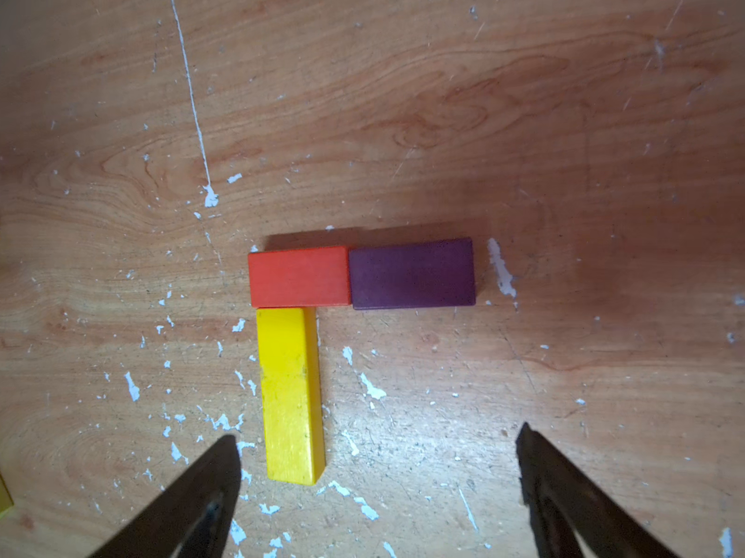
- the flat red-orange rectangular block from gripper fingertips: 10 centimetres
